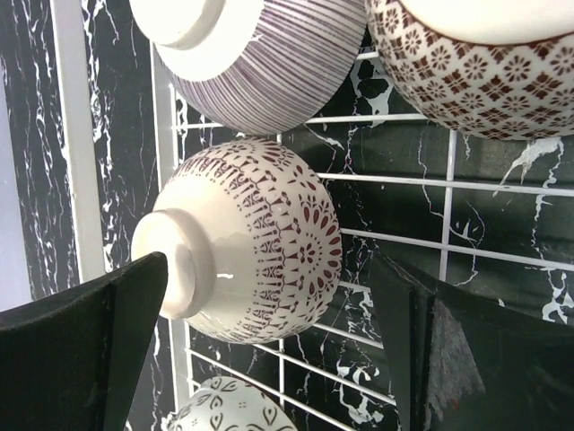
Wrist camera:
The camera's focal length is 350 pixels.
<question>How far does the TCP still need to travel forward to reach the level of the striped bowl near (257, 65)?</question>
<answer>The fingertips would draw level with the striped bowl near (257, 65) after a forward move of 49 millimeters.</answer>
